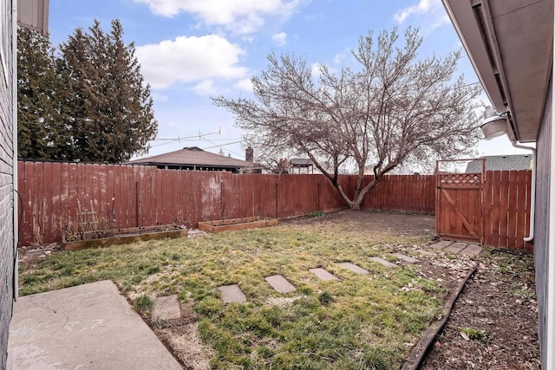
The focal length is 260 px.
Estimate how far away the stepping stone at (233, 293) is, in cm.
283.8
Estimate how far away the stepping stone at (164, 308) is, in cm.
252.5
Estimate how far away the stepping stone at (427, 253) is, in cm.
473.8
